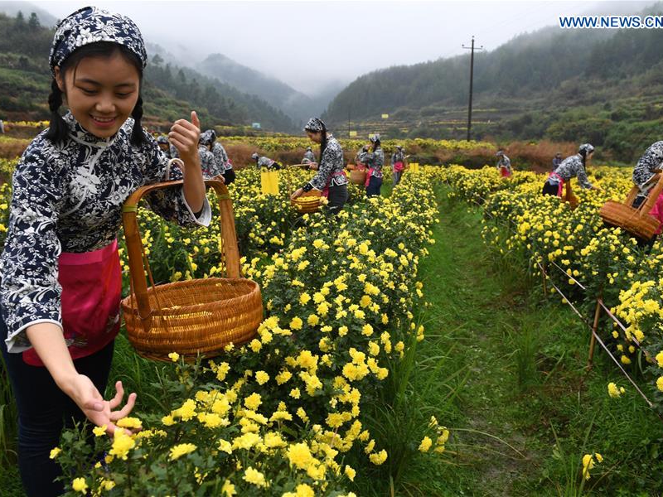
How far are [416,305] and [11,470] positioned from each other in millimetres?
2892

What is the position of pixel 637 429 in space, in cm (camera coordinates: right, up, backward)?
(171, -101, -253)

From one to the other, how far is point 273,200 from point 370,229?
7.74ft

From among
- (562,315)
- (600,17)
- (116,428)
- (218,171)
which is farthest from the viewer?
(600,17)

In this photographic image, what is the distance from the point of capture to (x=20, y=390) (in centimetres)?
133

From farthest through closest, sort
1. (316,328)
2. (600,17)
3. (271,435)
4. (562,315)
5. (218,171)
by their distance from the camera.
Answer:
1. (600,17)
2. (218,171)
3. (562,315)
4. (316,328)
5. (271,435)

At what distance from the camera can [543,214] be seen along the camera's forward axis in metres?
5.23

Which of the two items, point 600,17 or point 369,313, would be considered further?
point 600,17

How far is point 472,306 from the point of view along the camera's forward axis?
4883 mm

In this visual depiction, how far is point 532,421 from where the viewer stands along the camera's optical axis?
2938mm

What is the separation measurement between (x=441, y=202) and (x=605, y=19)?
13101 millimetres

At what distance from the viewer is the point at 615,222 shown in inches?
160

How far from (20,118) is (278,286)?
46.0 m

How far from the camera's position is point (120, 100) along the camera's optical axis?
49.4 inches

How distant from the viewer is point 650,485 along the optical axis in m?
2.27

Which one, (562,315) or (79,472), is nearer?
(79,472)

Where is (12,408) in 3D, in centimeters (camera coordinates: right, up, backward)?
(-156, -78, -210)

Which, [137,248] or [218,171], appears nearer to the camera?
[137,248]

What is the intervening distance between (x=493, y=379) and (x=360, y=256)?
1471 mm

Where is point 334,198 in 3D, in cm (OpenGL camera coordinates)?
(3, 64, -561)

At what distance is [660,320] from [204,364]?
234 centimetres

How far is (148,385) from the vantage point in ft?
7.95

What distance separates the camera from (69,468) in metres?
1.07
